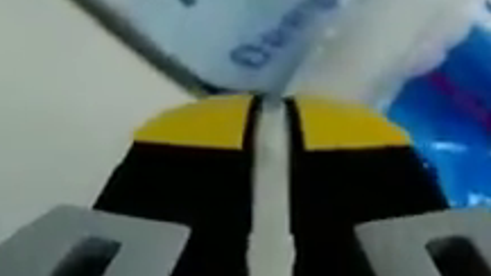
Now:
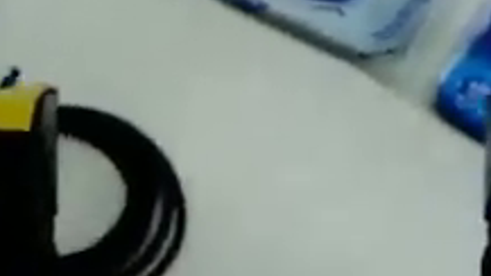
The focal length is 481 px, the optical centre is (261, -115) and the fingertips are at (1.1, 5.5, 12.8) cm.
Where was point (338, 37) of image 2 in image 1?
[172, 46]
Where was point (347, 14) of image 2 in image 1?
[198, 6]
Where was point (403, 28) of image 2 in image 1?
[286, 48]
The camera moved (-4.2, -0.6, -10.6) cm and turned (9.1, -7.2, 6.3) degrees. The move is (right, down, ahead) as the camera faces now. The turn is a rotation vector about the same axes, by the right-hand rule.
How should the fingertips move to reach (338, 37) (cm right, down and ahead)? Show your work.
In image 1: (172, 46)
Lens distortion: small
Corrected for the turn = (172, 46) rotated by (-9.1, 7.2, -6.3) degrees = (253, 140)
Shift in y = 140 − 37 = 103 px
Pixels from centre = 140 − (-115) = 255 px
Depth = (focal length × move down − pixels from centre × move ahead) ÷ shift = (481 × (-0.6) − 255 × (-10.6)) ÷ 103 = (-288.6 − (-2703)) ÷ 103 = 2414.4 ÷ 103 = 23.4 cm
Right of the camera ≈ 3.9 cm
Down from the camera ≈ 7.7 cm
Offset = (right, down, depth) − fingertips = (3.9, 7.7, 23.4) − (1.1, 5.5, 12.8) = (2.8, 2.2, 10.6) cm
If I closed now, would that point be between the fingertips? no
